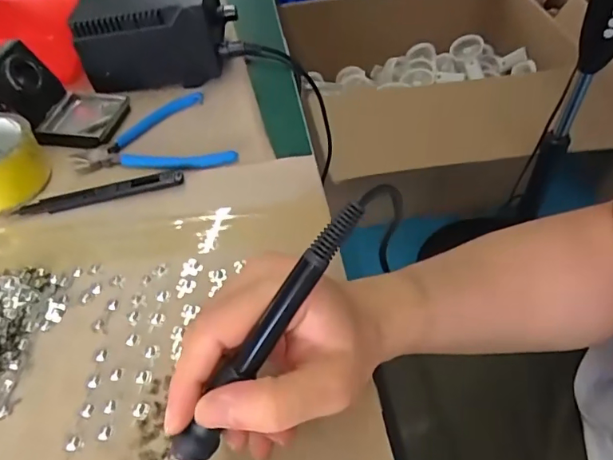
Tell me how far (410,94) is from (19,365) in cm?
126.7

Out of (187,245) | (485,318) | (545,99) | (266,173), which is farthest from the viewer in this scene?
(545,99)

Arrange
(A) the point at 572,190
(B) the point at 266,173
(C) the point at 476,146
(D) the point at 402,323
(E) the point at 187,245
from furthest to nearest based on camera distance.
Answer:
(C) the point at 476,146 > (A) the point at 572,190 > (B) the point at 266,173 > (E) the point at 187,245 > (D) the point at 402,323

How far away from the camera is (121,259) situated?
0.38 meters

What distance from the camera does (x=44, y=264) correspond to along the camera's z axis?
378 mm

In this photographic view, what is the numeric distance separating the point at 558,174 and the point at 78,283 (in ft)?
3.11

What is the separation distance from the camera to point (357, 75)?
1490 millimetres

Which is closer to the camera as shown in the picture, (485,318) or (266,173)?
(485,318)

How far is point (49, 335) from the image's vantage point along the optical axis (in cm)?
34.0

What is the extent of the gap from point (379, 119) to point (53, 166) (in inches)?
45.49

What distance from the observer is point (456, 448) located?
1.621 feet

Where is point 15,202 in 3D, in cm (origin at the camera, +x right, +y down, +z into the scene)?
(-25.0, -2.4, 42.3)

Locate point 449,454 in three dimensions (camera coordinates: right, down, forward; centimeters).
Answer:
(14.0, 21.9, 49.5)

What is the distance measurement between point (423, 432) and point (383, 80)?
1150mm

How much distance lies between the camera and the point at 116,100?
50.7cm

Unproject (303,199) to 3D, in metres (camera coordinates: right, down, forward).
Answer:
(-0.003, -0.026, 0.423)

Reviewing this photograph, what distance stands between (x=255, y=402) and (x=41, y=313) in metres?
0.21

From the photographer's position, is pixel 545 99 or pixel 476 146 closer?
pixel 545 99

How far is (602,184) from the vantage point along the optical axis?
1051 millimetres

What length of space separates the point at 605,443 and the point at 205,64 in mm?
498

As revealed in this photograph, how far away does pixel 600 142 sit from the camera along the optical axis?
1.28 m

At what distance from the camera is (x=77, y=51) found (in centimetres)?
50.9

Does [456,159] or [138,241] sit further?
[456,159]
